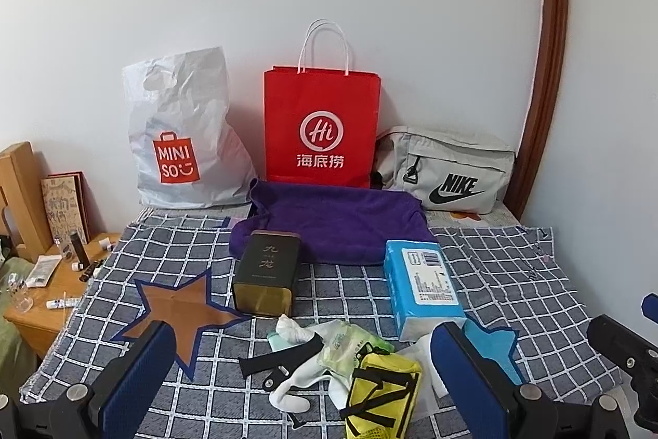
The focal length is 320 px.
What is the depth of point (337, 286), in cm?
49.0
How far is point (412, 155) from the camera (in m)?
0.659
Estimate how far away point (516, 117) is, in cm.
71.4
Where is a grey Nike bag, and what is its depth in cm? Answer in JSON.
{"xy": [451, 170], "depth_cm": 64.8}
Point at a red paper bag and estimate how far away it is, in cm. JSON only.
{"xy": [321, 116], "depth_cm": 60.1}
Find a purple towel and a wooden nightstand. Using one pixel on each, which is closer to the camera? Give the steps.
Purple towel: at (344, 226), depth ≈ 62.1 cm
Wooden nightstand: at (38, 324), depth ≈ 55.2 cm
Compare the depths: 55.2 < 62.1
Closer: wooden nightstand
